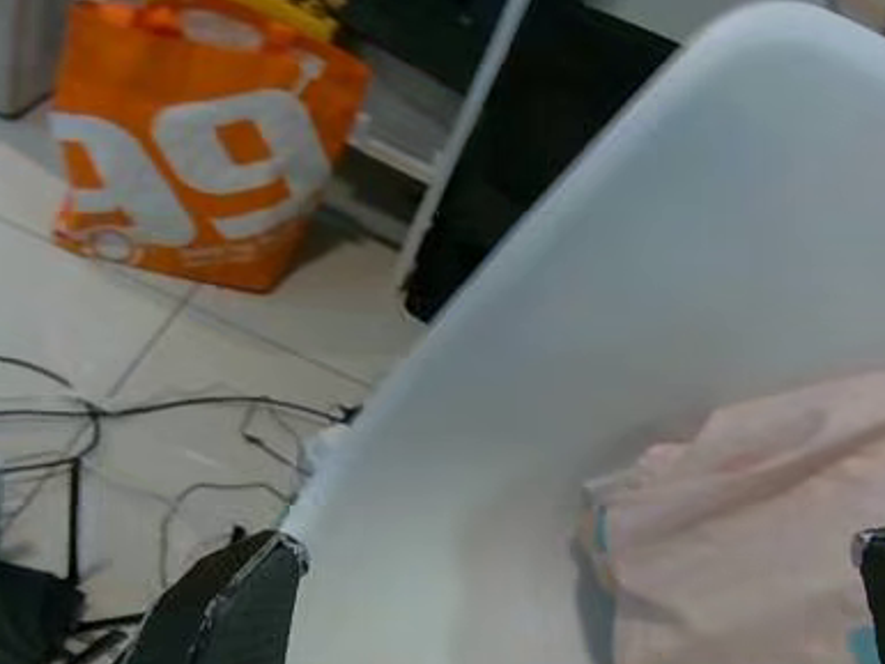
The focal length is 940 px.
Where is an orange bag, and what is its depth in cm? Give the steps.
Location: (201, 122)
Edges: (53, 102), (331, 166)
Apparent size = sqrt((331 - 53)^2 + (166 - 102)^2) = 285 px
Real size: about 33.7 cm
Depth = focal length * real size / apparent size = 940 * 33.7 / 285 = 111.2 cm
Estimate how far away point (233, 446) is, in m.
1.143
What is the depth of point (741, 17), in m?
0.471
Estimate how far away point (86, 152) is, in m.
1.125
